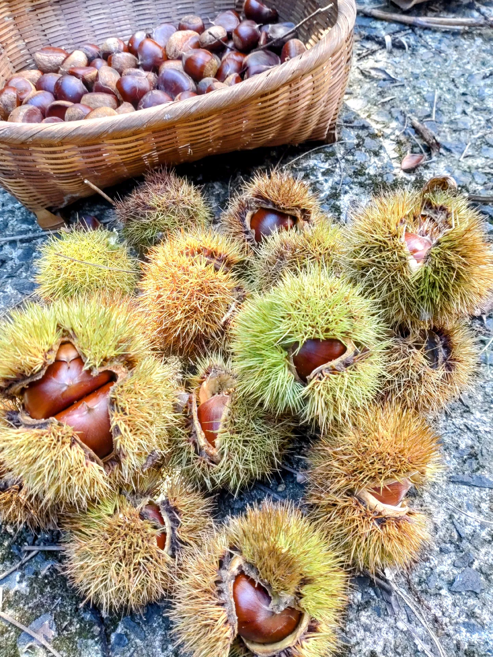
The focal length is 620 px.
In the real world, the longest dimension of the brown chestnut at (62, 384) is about 1.2 in.
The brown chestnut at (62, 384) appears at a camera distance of 8.0 in.
